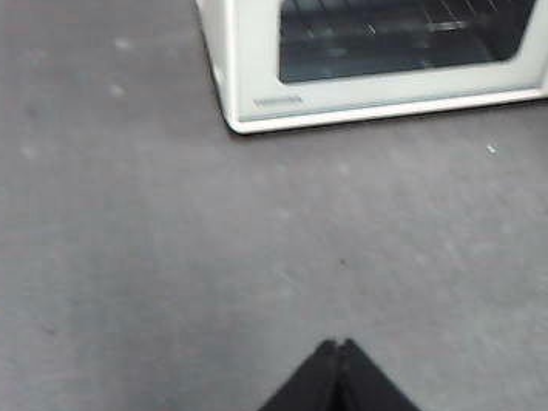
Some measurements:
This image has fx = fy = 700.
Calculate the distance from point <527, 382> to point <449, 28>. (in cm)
30.1 cm

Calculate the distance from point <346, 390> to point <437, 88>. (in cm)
55.5 cm

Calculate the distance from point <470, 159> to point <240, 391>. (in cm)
30.5 cm

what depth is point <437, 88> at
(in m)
0.628 m

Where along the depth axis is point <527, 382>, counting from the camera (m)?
0.480 m

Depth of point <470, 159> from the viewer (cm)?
63.0 cm

